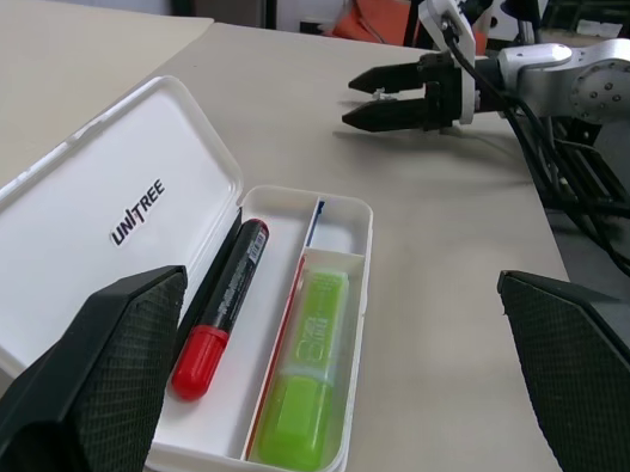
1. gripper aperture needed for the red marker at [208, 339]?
0.6 in
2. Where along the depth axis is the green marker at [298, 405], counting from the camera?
7.3 in
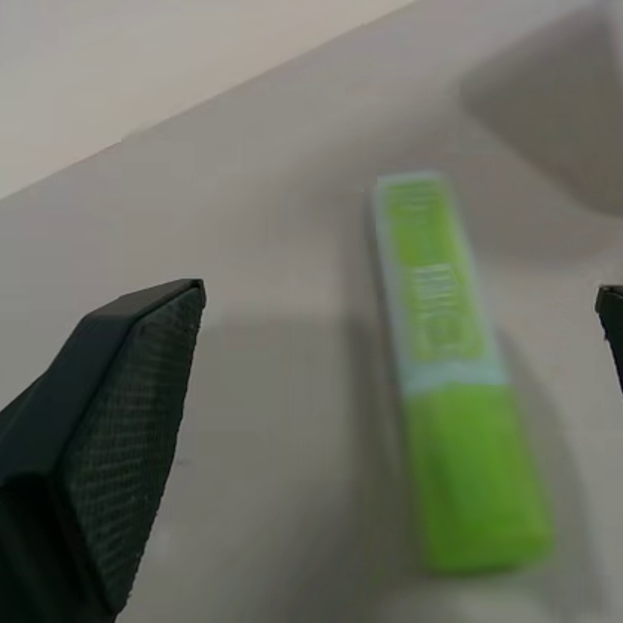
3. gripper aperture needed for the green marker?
0.9 in
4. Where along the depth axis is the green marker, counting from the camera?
4.1 in
